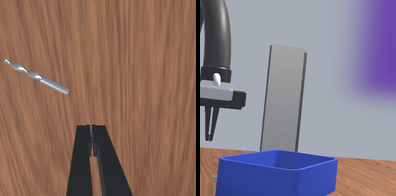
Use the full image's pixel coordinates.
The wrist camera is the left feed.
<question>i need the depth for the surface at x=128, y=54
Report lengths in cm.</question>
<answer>About 19.0 cm.</answer>
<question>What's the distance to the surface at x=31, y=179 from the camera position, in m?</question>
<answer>About 0.253 m.</answer>
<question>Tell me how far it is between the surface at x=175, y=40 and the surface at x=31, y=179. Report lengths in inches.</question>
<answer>About 8.0 in.</answer>
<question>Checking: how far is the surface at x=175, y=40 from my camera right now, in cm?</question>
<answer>About 18.9 cm.</answer>
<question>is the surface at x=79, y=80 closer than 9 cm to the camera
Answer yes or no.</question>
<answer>No.</answer>
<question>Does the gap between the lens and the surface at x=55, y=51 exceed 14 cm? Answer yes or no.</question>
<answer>Yes.</answer>
